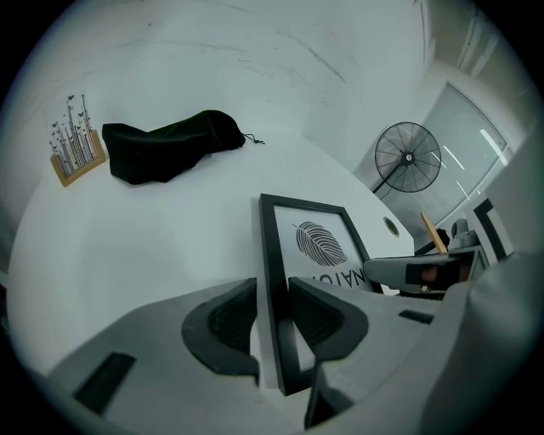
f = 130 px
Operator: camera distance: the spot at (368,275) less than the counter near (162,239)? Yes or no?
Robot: no
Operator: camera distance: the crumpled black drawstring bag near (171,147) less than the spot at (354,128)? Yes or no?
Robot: yes
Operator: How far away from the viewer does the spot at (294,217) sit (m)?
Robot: around 0.165 m
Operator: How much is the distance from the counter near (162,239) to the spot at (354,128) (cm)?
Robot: around 111.8 cm
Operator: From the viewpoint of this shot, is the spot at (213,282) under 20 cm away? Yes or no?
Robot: yes
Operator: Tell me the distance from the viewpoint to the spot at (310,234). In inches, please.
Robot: around 6.2 in
